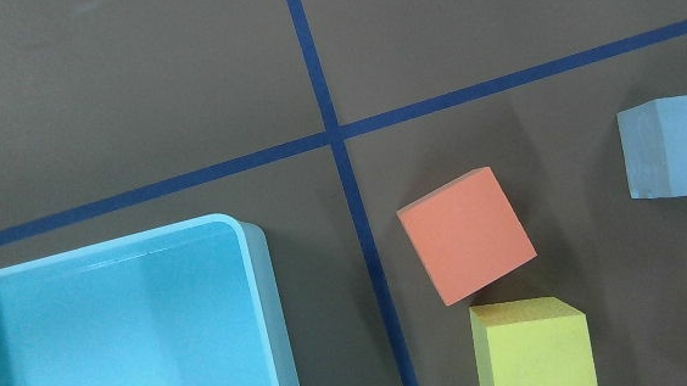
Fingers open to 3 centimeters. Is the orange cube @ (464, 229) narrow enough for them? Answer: Nope.
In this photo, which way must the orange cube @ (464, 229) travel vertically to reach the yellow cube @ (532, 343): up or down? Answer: Down.
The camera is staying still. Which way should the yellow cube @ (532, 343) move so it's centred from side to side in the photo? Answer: Left.
